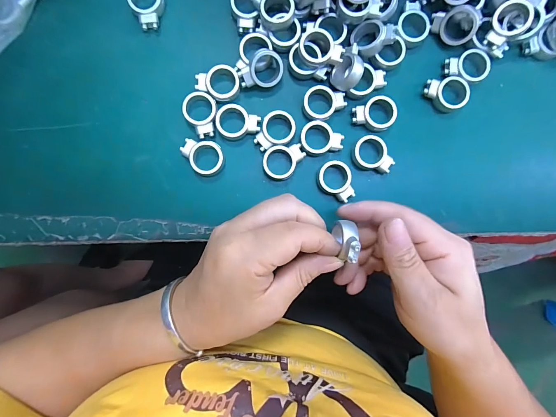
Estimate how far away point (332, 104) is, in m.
0.23
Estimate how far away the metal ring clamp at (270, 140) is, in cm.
23.2
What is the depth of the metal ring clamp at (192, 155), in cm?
23.0
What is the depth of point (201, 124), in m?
0.23
